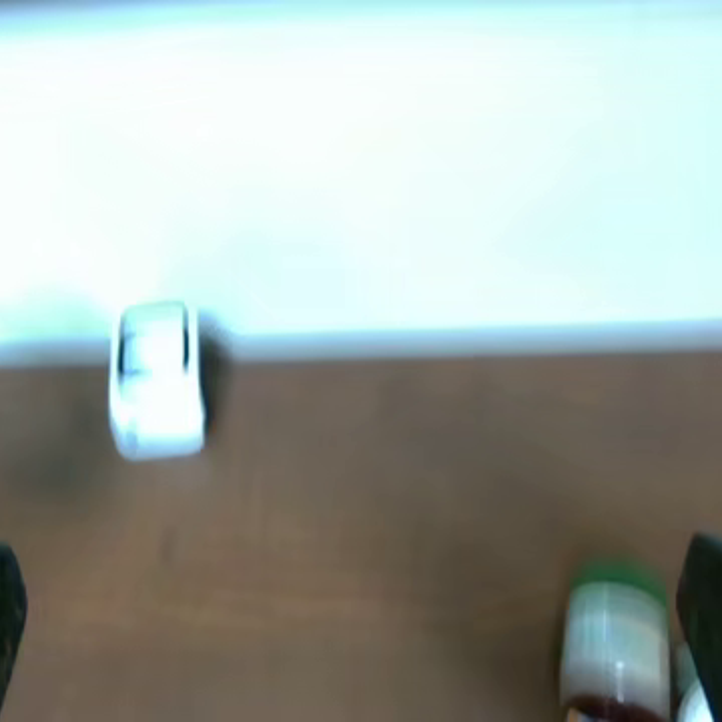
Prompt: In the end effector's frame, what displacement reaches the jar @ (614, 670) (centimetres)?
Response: Right 17.3 centimetres, then down 27.9 centimetres, then forward 22.0 centimetres

